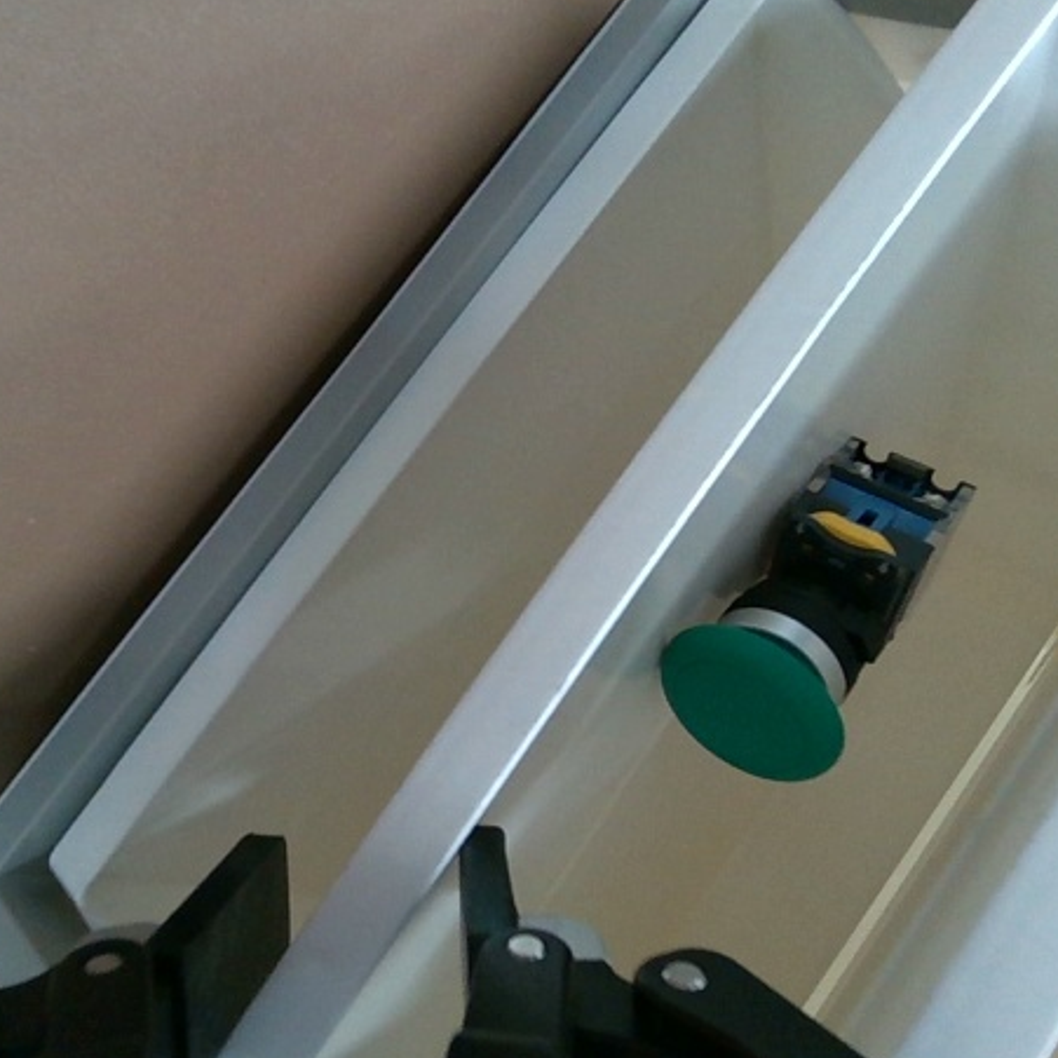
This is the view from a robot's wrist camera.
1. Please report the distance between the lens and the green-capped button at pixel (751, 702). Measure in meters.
Approximately 0.183 meters
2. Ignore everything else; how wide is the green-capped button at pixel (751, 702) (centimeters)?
Approximately 3.9 centimeters
